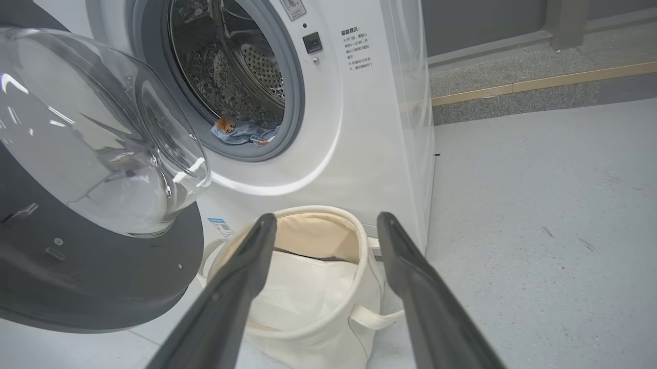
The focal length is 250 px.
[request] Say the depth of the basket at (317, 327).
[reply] The depth of the basket at (317, 327) is 298 mm.
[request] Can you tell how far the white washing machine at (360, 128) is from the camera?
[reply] The z-distance from the camera to the white washing machine at (360, 128) is 369 mm.
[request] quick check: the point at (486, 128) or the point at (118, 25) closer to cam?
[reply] Comparing the point at (486, 128) and the point at (118, 25), the smaller distance from the camera belongs to the point at (118, 25).
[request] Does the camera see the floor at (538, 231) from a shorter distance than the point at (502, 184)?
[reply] Yep.
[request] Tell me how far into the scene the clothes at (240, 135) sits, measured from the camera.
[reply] The clothes at (240, 135) is at a depth of 550 mm.
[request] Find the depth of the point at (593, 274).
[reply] The point at (593, 274) sits 419 mm from the camera.
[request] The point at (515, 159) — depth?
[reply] The depth of the point at (515, 159) is 702 mm.
